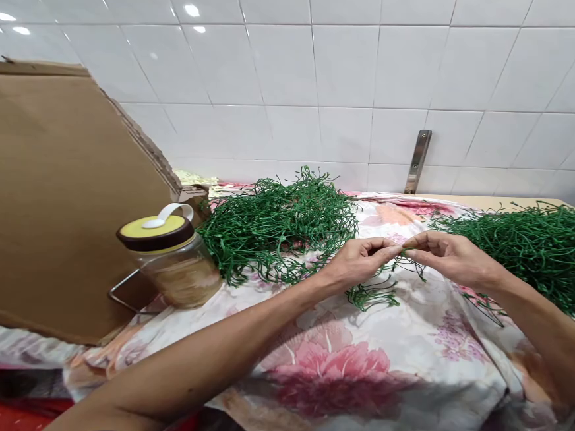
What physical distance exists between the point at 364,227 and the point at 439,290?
0.796ft

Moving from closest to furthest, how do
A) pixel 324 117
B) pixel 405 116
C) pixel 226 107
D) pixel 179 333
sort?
pixel 179 333
pixel 405 116
pixel 324 117
pixel 226 107

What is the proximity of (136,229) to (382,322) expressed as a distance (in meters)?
0.348

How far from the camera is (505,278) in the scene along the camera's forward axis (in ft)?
0.589

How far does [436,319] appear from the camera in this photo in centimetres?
26.2

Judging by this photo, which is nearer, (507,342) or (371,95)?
(507,342)

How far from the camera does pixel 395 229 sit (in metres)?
0.465

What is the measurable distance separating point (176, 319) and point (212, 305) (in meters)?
0.048

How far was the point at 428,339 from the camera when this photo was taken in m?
0.243

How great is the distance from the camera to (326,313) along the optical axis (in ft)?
1.048

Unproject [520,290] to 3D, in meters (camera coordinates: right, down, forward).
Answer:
(0.247, 0.110, 0.168)

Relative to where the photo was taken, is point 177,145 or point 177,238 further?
point 177,145

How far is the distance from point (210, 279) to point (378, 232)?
1.119ft

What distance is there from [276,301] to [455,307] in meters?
0.266

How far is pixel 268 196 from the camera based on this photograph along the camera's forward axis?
512mm

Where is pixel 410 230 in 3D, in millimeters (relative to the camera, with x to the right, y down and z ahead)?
(287, 49, 451)

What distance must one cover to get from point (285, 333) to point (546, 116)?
0.852 meters

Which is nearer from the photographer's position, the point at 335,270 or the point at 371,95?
the point at 335,270

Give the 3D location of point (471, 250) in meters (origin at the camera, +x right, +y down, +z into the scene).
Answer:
(0.224, 0.059, 0.212)

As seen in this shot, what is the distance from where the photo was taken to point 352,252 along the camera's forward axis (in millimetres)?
280

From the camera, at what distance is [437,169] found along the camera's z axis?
0.569 metres

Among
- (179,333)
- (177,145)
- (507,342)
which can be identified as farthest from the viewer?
(177,145)

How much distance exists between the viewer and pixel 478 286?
195mm
